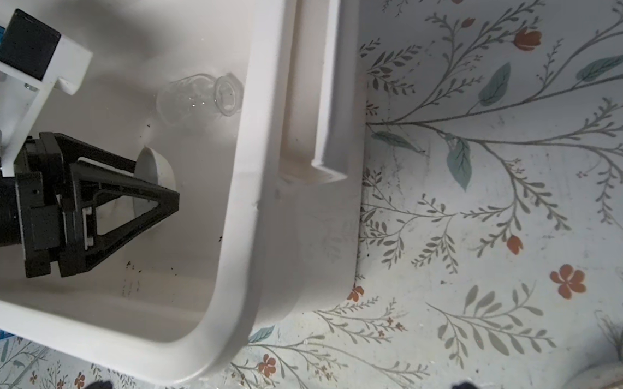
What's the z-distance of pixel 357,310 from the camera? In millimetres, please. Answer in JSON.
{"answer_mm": 269}
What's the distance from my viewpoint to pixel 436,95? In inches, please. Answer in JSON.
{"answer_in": 11.0}
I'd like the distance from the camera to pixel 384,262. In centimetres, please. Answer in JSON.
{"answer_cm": 26.8}
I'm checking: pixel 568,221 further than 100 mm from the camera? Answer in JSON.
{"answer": true}
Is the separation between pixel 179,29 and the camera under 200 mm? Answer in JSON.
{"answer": false}
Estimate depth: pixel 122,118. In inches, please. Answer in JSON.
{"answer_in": 14.5}
